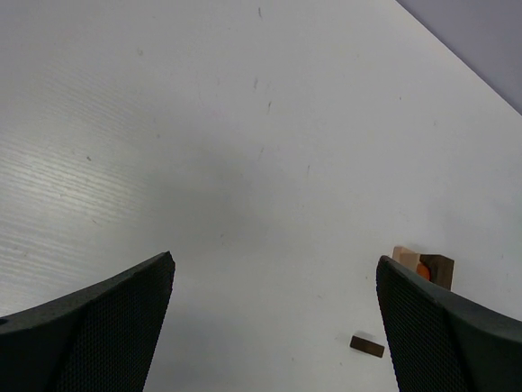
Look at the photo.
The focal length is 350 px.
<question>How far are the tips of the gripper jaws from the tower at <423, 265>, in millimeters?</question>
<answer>348</answer>
